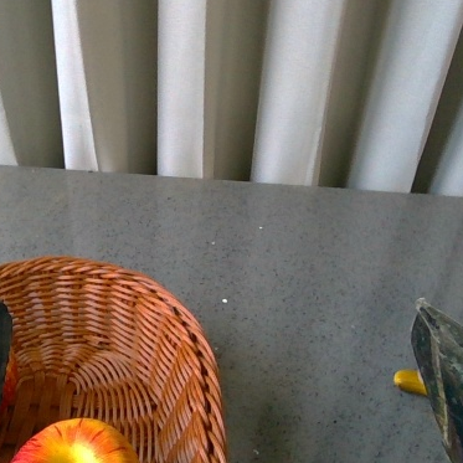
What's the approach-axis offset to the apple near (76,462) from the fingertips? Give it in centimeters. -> 7.5 cm
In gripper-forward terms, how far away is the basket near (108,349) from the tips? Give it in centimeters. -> 21.0 cm
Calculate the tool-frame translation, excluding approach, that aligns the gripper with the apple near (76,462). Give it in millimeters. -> 52 mm left, 162 mm down
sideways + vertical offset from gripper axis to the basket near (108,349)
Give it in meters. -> 0.051 m left, 0.220 m down
